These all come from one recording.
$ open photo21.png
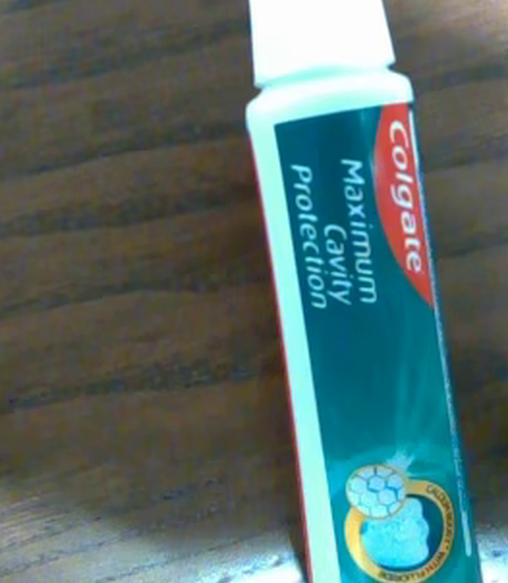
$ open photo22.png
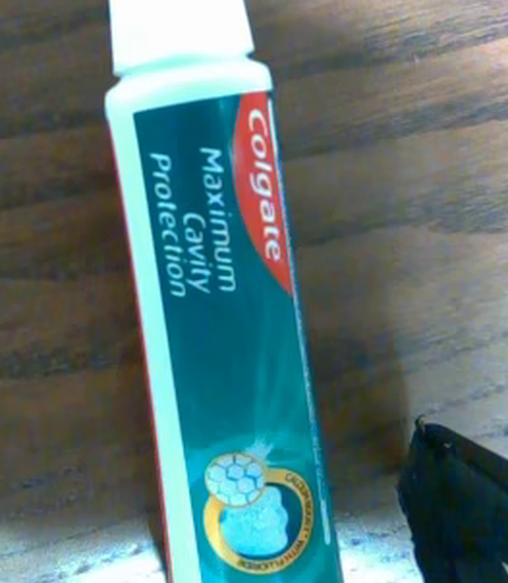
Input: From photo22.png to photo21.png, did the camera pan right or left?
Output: Left.
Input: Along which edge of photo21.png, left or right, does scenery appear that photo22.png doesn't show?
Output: Left.
